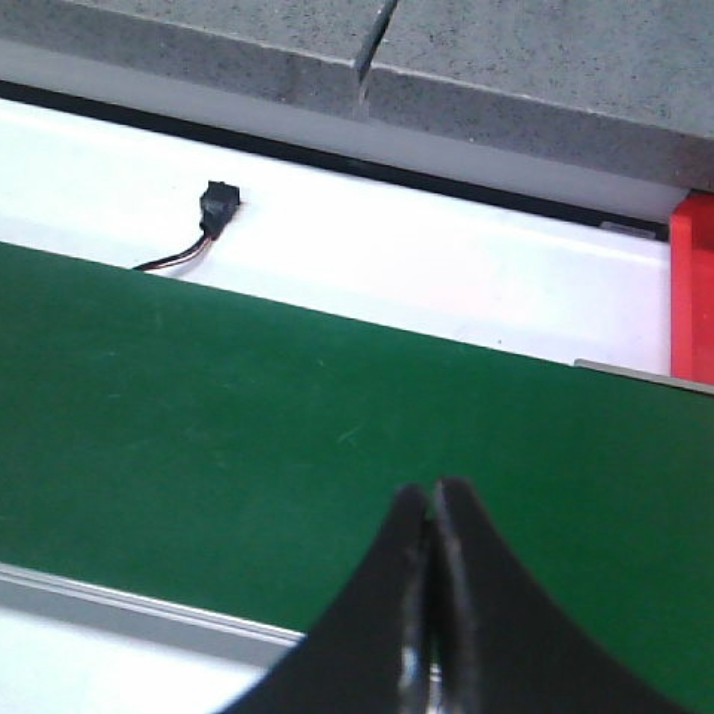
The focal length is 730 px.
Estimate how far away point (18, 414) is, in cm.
31.6
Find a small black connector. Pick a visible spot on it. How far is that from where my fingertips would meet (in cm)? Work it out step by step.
Where the fingertips would meet: pixel (438, 539), depth: about 11.7 cm
Small black connector: pixel (219, 201), depth: about 47.9 cm
Ahead = object depth - fingertip depth = 47.9 - 11.7 = 36.2 cm
Right of the fingertips: about -14.2 cm
Down from the fingertips: about -12.4 cm
Total distance = sqrt(ahead^2 + right^2 + down^2) = sqrt(36.2^2 + (-14.2)^2 + (-12.4)^2) = 40.8 cm
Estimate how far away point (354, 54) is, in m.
0.450
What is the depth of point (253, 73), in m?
0.464
